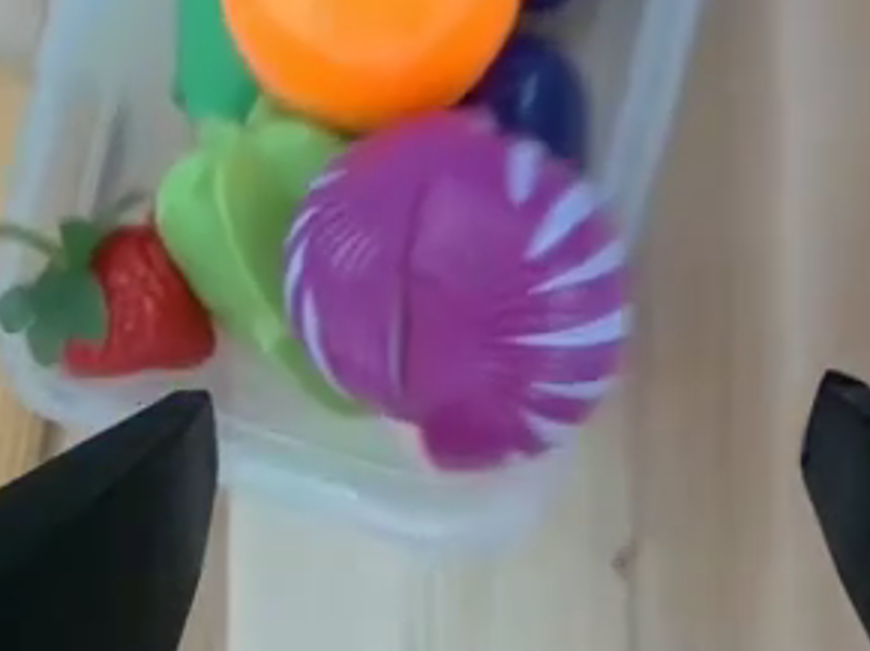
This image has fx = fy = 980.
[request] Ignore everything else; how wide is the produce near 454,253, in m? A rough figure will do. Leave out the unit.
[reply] 0.05
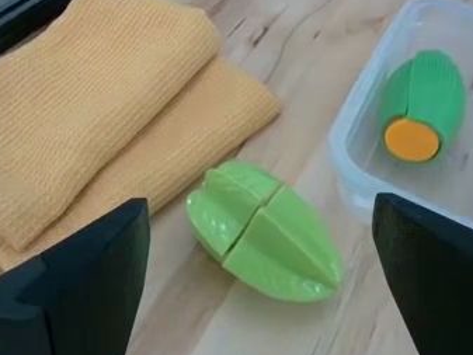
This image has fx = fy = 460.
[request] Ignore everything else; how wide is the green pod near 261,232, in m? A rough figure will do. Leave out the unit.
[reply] 0.05
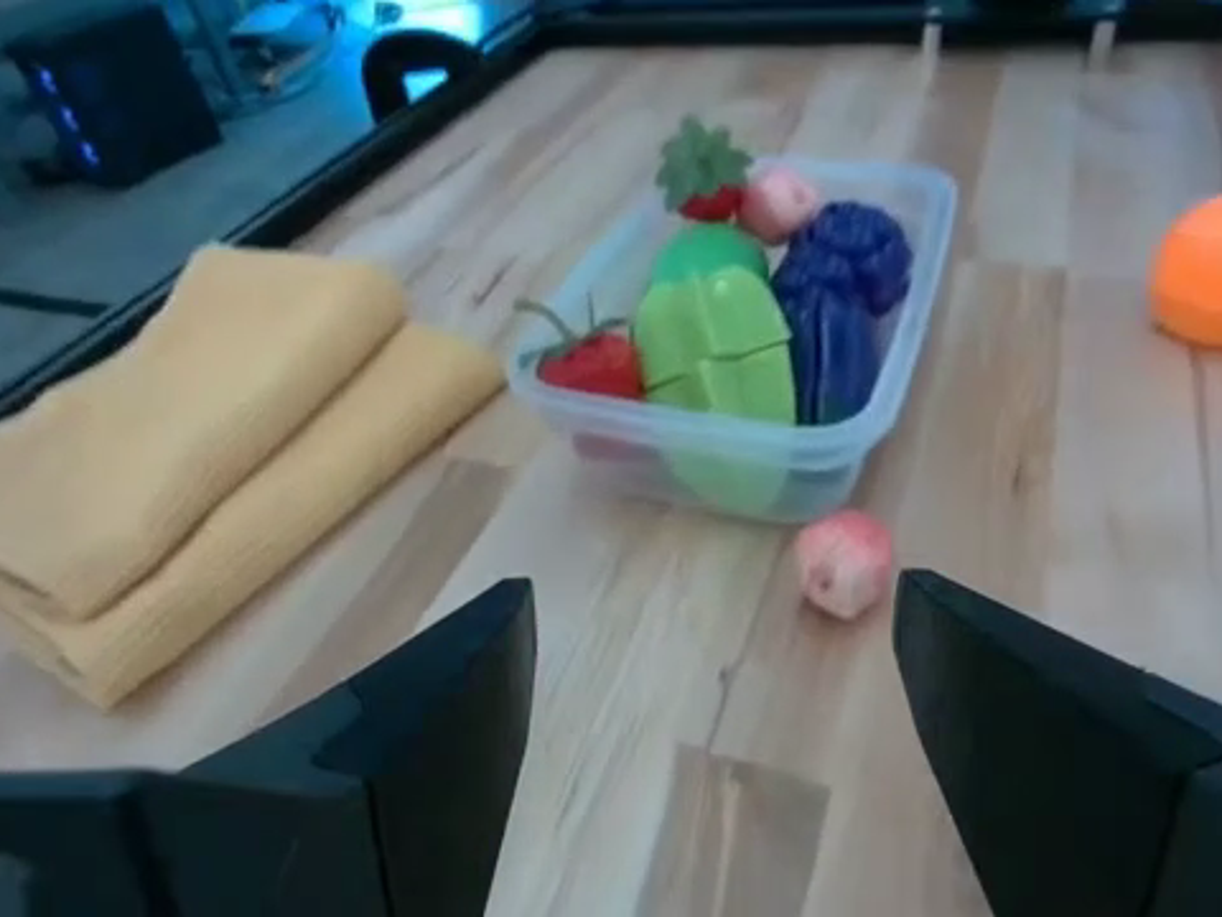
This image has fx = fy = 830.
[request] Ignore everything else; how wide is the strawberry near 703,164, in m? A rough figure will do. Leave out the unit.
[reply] 0.03
